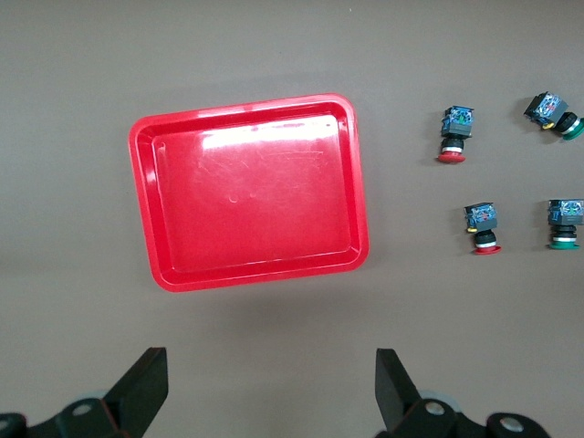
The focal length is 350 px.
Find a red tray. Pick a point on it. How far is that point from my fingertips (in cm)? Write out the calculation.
Where the fingertips would meet: pixel (272, 356), depth ≈ 16.4 cm
Red tray: pixel (251, 192), depth ≈ 54.6 cm
Forward = object depth - fingertip depth = 54.6 - 16.4 = 38.2 cm
Right of the fingertips ≈ -5.7 cm
Down from the fingertips ≈ -10.8 cm
Straight-line distance = sqrt(forward^2 + right^2 + down^2) = sqrt(38.2^2 + (-5.7)^2 + (-10.8)^2) = 40.1 cm
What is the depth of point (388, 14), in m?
0.517
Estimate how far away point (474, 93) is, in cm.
53.6
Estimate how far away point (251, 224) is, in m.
0.552
